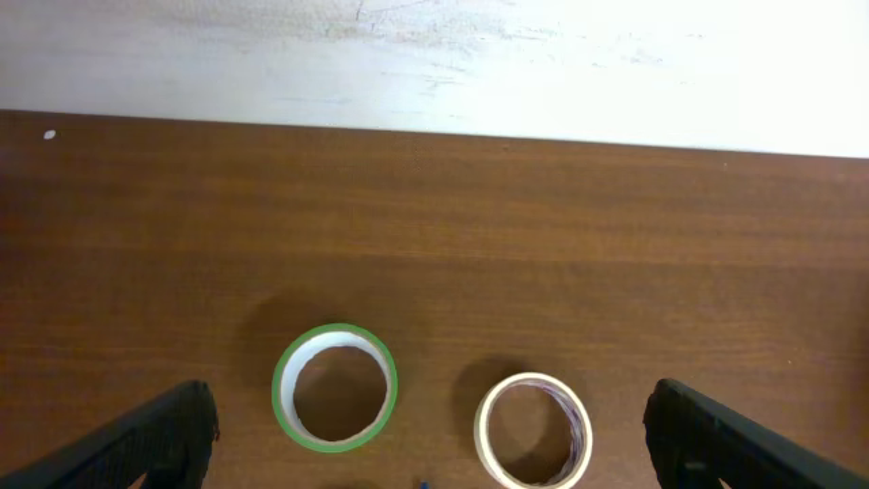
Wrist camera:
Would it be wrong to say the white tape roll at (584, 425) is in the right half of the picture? no
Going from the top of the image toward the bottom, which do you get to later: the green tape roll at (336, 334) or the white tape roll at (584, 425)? the white tape roll
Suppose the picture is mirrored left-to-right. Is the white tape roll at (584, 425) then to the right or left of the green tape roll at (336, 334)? left
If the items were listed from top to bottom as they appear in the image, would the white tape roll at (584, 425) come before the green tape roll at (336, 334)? no
